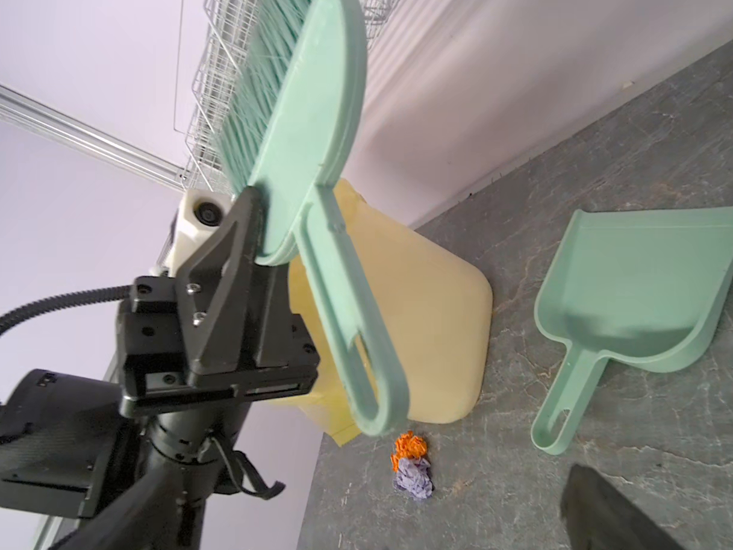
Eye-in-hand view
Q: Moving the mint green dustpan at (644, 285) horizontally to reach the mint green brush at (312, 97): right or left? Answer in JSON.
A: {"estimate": "left"}
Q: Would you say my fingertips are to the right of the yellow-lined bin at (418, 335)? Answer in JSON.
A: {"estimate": false}
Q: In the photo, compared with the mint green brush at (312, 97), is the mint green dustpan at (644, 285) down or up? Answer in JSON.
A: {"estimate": "down"}
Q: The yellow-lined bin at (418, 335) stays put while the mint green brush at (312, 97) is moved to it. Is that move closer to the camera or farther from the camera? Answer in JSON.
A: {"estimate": "farther"}
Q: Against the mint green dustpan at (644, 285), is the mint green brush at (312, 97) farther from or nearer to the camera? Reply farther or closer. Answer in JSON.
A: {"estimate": "closer"}
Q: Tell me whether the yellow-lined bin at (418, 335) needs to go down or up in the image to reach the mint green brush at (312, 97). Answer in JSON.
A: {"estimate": "up"}
